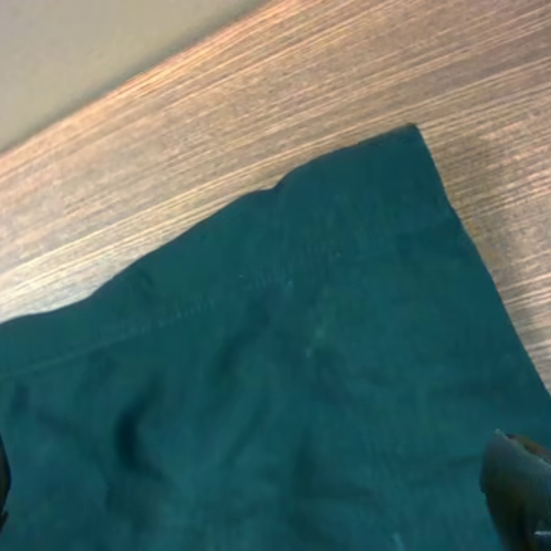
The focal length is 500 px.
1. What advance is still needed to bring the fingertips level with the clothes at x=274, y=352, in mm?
130 mm
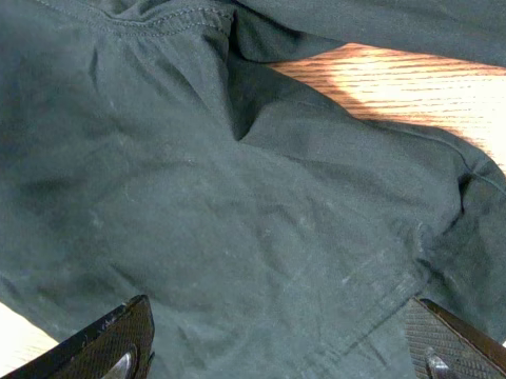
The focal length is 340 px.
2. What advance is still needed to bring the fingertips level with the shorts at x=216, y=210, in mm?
119 mm
